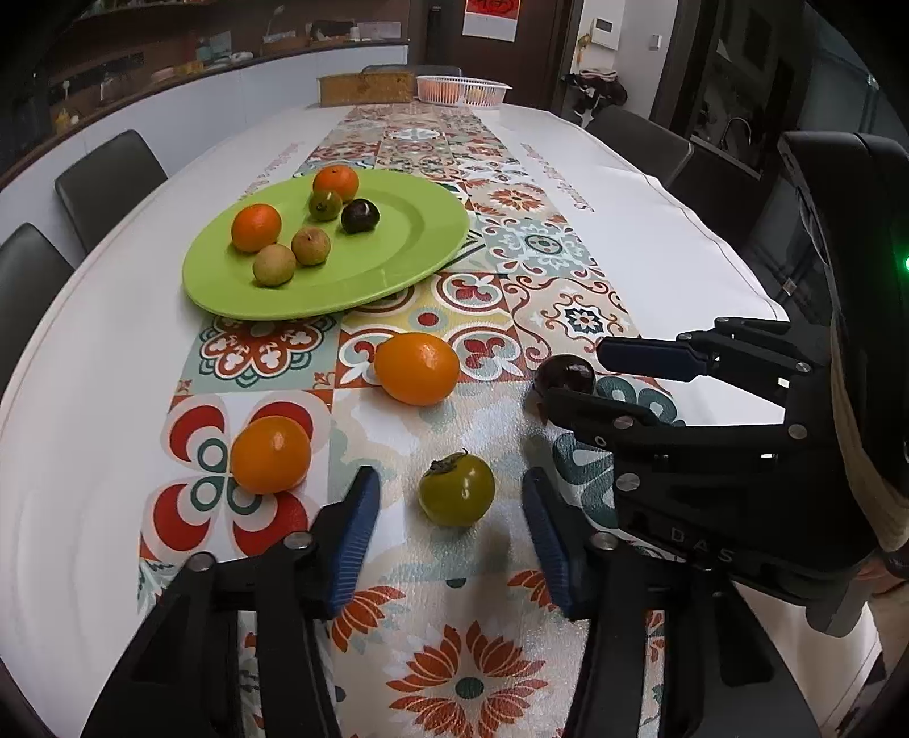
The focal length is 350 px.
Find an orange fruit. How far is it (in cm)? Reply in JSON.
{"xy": [418, 367], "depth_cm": 14.6}
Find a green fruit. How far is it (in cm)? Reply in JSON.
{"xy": [455, 493], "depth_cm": 11.7}
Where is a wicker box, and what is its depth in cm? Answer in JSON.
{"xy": [396, 91], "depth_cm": 66.6}
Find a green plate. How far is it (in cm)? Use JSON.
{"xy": [424, 223], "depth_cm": 24.0}
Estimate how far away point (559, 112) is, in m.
1.641
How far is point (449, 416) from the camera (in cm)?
16.1
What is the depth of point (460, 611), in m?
0.111
